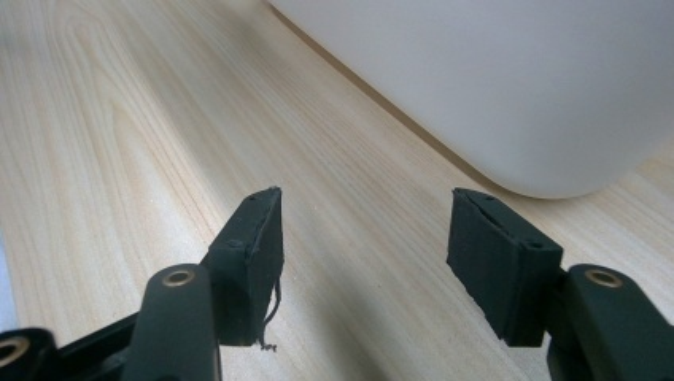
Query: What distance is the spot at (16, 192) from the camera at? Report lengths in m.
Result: Roughly 0.168 m.
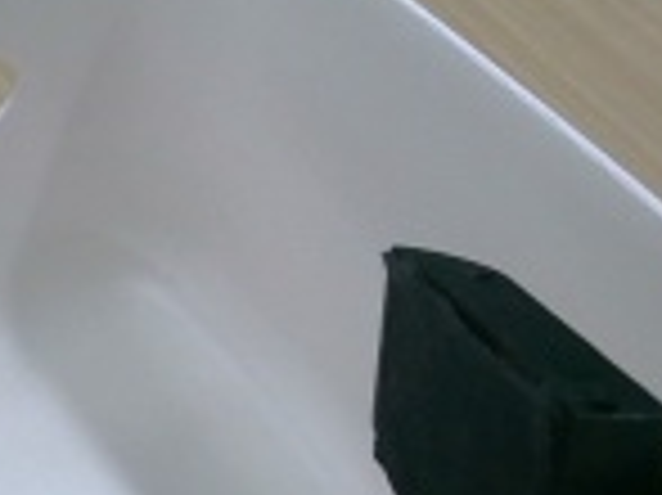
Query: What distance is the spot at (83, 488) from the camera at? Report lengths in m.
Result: Roughly 0.266 m.
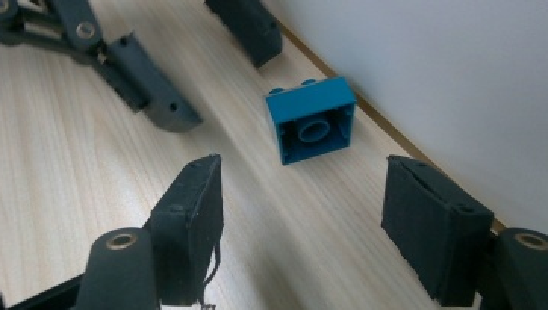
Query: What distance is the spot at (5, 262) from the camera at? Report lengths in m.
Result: Roughly 0.137 m.
